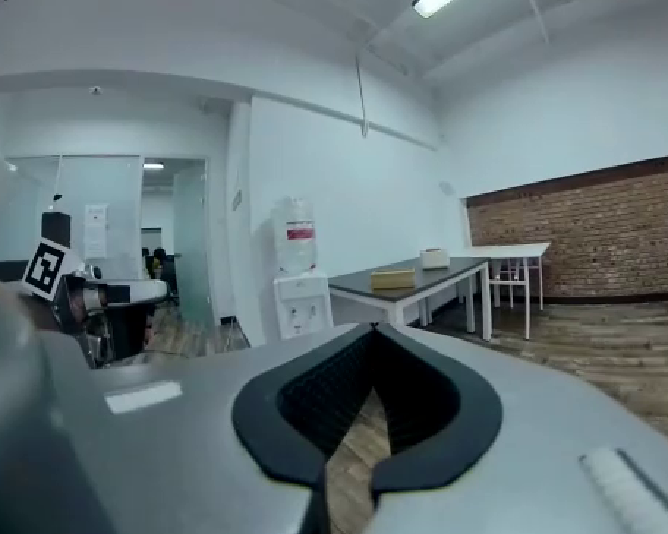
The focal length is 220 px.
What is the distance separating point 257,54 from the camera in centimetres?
120.6

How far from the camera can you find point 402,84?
6.402 ft

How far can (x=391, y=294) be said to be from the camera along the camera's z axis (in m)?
1.017

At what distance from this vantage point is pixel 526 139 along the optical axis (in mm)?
1510

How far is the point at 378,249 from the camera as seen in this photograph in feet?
6.302

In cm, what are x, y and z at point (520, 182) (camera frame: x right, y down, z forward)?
(197.1, -84.7, 171.1)

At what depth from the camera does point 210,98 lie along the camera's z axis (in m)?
2.490

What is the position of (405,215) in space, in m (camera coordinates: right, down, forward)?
(0.703, -0.504, 2.081)

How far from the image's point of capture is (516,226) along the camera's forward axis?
6.433ft

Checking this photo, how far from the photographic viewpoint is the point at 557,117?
1163mm

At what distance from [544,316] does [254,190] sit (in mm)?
2764

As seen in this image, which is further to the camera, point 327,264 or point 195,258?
point 195,258

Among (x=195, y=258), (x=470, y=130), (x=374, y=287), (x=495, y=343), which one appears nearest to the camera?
(x=374, y=287)

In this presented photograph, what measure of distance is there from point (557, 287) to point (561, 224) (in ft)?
2.294

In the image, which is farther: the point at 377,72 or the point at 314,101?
the point at 377,72

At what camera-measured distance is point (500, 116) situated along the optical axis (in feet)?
5.439

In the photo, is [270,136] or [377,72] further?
[377,72]

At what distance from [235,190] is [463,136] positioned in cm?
268.0

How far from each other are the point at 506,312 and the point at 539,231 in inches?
38.36

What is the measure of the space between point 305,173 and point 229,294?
7.503 feet

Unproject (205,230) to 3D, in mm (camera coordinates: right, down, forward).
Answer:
(-1764, -442, 2893)

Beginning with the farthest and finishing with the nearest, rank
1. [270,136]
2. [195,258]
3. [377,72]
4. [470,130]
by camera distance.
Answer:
1. [195,258]
2. [470,130]
3. [377,72]
4. [270,136]

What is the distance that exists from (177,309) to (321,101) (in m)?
4.167
